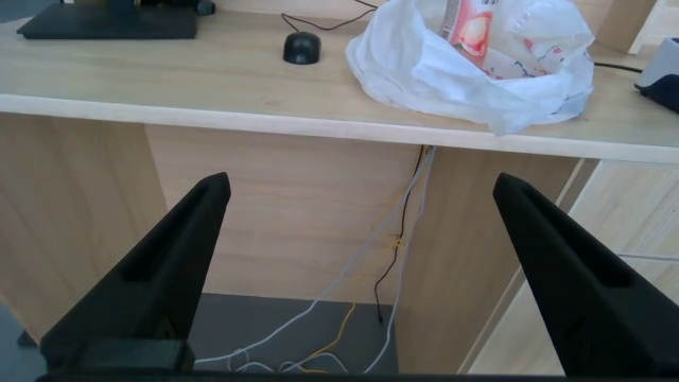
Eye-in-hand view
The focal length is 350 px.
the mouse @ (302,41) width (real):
4.9 centimetres
